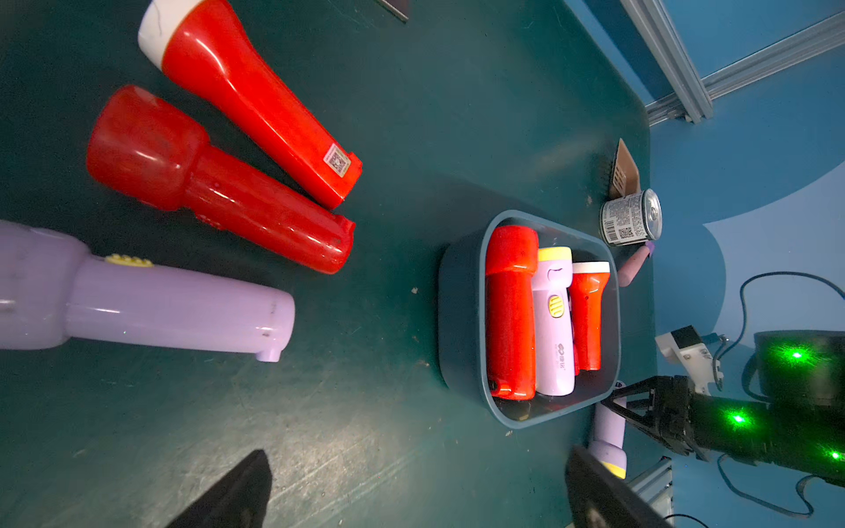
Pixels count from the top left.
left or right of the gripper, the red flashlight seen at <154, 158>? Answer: left
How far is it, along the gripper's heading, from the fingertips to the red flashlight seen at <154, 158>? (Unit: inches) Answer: 2.9
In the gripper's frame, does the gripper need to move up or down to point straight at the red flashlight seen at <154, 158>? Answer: up
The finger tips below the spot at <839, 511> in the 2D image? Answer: no
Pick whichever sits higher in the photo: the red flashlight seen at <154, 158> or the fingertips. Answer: the red flashlight seen at <154, 158>
